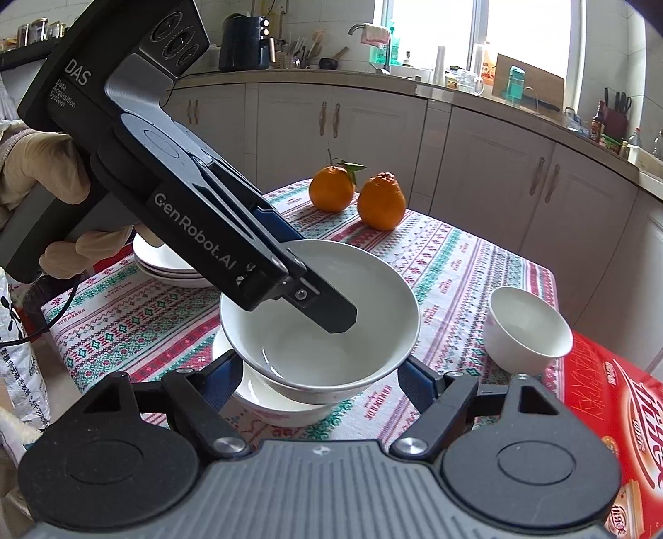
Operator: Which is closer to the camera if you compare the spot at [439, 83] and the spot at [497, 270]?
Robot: the spot at [497, 270]
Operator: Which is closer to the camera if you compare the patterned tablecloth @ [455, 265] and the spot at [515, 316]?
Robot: the spot at [515, 316]
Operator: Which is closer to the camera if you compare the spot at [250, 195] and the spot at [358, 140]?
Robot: the spot at [250, 195]
